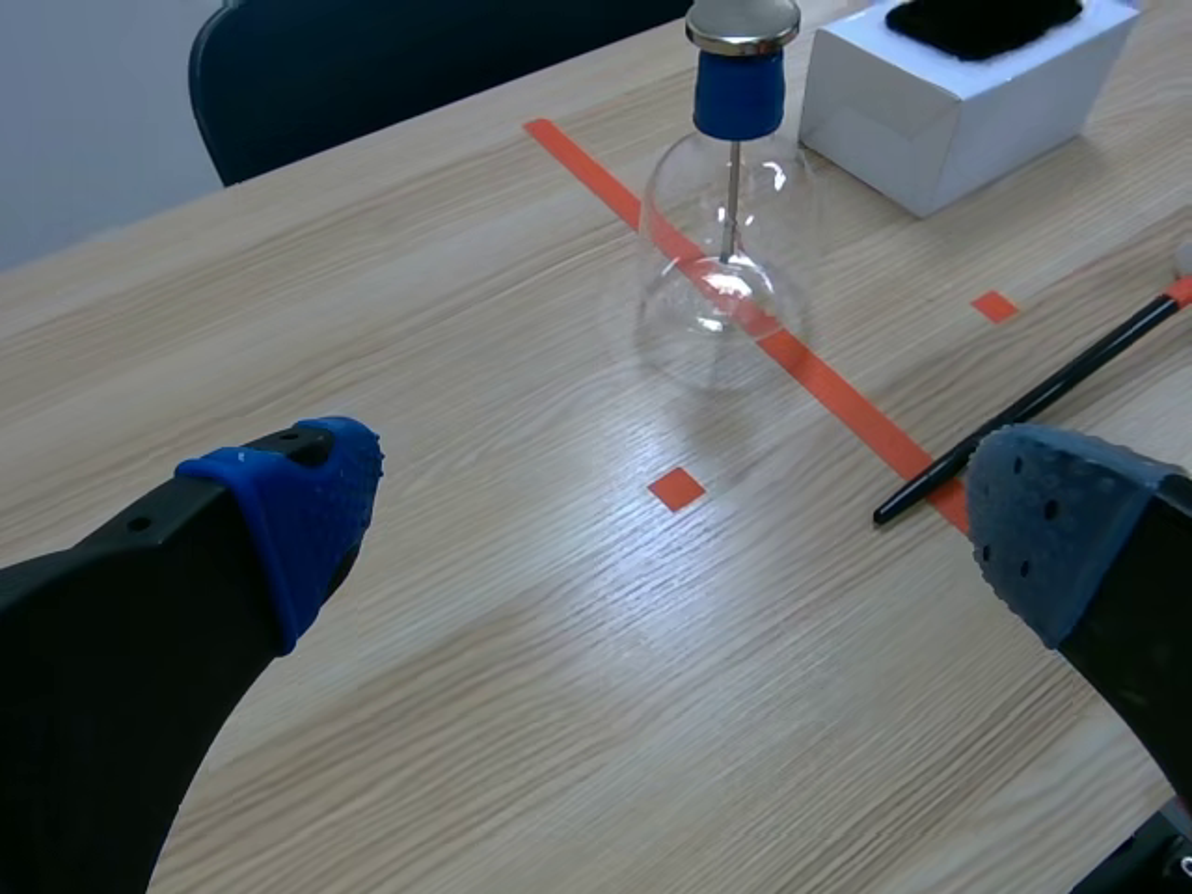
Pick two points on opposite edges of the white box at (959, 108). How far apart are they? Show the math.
Physical size ≈ 18.1 cm
Endpoints: (803, 108), (1090, 108)
Size in the image = 1090 - 803 = 287 px
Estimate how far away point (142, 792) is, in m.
0.070
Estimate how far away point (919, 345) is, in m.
0.389
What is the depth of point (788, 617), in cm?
30.4
